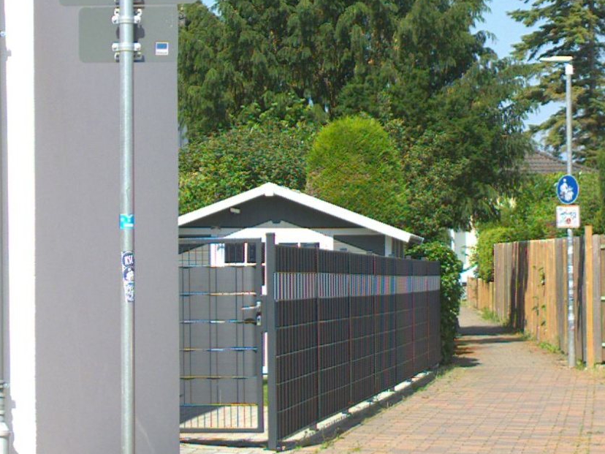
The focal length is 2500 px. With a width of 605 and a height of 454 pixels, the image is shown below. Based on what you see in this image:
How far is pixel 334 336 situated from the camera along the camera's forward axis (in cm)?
2023

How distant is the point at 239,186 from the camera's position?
38.5 m

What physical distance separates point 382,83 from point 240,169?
4.04 m

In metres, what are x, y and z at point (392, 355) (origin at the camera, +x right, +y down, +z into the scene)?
(0.91, 1.29, 25.29)

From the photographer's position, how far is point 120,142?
12.3m

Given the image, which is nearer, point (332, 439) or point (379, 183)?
point (332, 439)

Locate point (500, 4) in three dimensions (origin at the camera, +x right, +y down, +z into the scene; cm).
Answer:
(373, -416, 4728)

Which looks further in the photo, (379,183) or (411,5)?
(411,5)

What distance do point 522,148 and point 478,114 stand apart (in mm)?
4793

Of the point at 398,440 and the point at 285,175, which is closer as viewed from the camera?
the point at 398,440

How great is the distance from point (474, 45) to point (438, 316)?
16.3 m

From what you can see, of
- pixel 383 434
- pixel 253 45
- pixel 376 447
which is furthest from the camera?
pixel 253 45

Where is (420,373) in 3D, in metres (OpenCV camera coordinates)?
(1.34, 1.65, 28.35)

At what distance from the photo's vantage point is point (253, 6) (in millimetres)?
45378

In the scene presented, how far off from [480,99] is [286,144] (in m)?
4.21

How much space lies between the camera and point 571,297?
42.3 m

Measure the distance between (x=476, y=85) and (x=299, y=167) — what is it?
27.1ft

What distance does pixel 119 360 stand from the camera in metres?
12.2

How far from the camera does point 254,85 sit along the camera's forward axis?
46.4m

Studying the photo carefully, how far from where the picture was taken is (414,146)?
135 ft

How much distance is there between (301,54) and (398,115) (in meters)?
4.73

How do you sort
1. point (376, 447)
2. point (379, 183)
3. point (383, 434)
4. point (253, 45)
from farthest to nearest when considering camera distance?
point (253, 45) → point (379, 183) → point (383, 434) → point (376, 447)

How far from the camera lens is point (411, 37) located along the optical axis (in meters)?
46.4
